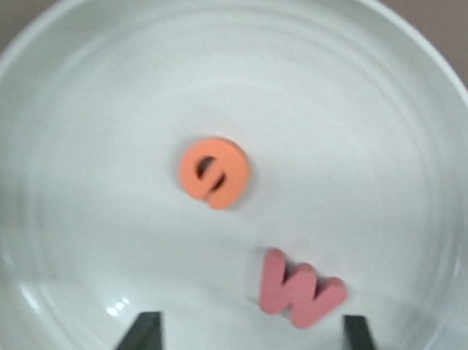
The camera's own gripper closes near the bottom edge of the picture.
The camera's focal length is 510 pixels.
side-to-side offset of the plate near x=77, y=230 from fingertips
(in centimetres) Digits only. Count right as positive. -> -7.3
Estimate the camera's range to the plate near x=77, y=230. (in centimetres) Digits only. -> 20.1
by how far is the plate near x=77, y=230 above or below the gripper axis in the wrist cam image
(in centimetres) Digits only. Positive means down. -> -2.6
